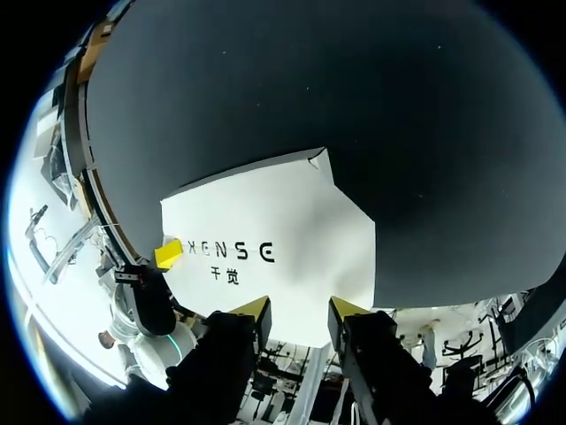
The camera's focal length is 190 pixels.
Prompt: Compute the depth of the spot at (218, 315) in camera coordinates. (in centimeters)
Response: The spot at (218, 315) sits about 8.0 centimeters away.

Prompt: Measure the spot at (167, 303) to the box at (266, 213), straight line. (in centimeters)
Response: roughly 25.8 centimeters

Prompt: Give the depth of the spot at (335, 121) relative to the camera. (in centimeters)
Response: 12.3 centimeters.

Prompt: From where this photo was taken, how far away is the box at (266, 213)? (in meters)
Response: Roughly 0.132 meters from the viewpoint.

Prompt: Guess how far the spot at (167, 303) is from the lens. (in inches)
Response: 9.3 inches, roughly.

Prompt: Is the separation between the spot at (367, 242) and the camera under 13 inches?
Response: Yes.

